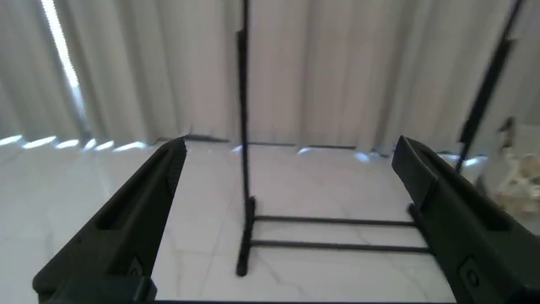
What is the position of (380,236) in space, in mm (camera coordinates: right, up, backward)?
(446, -331, -1089)

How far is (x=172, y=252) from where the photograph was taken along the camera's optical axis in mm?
998

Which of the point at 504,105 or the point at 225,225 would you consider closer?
the point at 225,225

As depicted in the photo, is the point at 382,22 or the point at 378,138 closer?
the point at 382,22

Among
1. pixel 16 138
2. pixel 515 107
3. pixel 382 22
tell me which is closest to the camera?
pixel 382 22

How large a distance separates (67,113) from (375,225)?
5.856 feet

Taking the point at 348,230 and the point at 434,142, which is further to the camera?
the point at 434,142

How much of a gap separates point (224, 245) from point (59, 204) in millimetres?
800

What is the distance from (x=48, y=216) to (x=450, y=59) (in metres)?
2.062

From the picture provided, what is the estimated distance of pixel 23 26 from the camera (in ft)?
4.660

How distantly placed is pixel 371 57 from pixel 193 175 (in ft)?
3.781

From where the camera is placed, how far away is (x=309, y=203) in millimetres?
1274

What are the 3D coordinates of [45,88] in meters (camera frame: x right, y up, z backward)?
(-1.292, 0.379, -1.563)

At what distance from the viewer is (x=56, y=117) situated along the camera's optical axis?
1650mm

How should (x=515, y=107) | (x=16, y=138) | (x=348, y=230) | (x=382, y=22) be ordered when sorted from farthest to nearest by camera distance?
(x=16, y=138) → (x=515, y=107) → (x=382, y=22) → (x=348, y=230)

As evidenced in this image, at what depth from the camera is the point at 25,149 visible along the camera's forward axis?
64.66 inches

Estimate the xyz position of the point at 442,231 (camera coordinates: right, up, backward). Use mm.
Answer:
(105, -47, -164)

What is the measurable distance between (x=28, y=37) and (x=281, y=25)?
4.430ft

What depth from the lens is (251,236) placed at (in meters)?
1.040

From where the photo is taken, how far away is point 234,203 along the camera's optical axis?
125.5cm

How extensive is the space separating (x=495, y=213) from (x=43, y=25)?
1927mm

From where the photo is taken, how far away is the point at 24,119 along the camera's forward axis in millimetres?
1684

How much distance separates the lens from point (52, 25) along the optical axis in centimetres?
140.6
